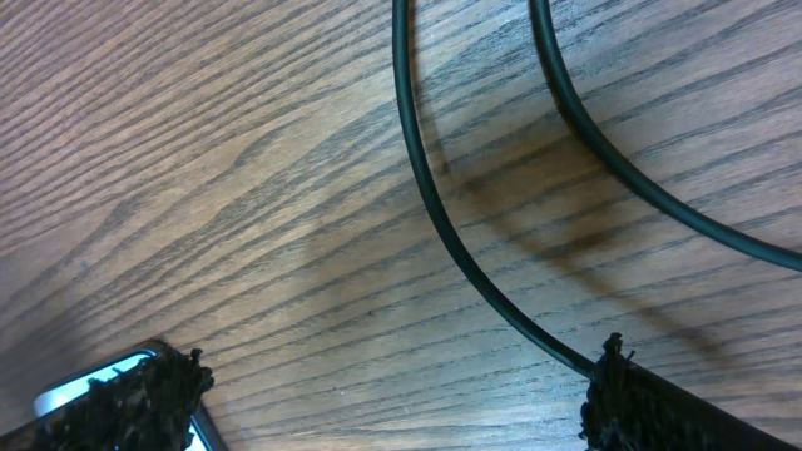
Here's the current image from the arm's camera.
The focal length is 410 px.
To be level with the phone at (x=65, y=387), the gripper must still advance 7.3cm.
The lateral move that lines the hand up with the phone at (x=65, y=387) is 16.2cm left.
